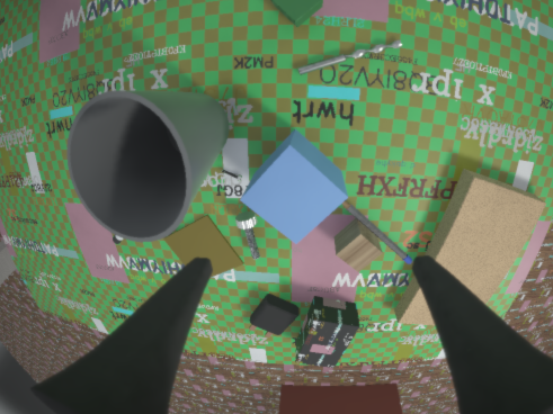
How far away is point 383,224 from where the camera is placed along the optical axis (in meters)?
0.256

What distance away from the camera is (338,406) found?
1402 mm

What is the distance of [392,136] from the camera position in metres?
0.218

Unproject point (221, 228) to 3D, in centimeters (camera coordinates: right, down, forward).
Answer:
(-5.5, 2.1, 28.0)

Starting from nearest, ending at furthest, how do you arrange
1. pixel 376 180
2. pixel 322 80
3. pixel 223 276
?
pixel 322 80, pixel 376 180, pixel 223 276

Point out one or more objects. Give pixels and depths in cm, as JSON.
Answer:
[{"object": "cube", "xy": [295, 188], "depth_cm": 19.3}, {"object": "block", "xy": [297, 1], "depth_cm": 15.9}, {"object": "bolt", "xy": [238, 177], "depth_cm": 24.7}, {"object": "pencil", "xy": [376, 232], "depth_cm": 25.4}, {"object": "cup", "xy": [143, 158], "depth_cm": 20.6}]

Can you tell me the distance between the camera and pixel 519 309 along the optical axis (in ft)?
3.709

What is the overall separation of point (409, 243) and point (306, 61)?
0.196 meters

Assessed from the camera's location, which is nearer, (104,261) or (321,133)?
(321,133)

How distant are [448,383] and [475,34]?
219.7 cm

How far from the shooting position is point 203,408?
196.3 centimetres

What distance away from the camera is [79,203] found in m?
0.291

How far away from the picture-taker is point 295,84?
21.1 centimetres

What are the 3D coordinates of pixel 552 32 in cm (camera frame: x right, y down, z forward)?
(25.3, -17.0, 14.0)

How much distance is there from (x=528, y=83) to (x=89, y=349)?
2705mm

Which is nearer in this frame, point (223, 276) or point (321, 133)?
point (321, 133)

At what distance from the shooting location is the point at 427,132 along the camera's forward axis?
8.34 inches

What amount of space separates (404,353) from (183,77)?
0.436m
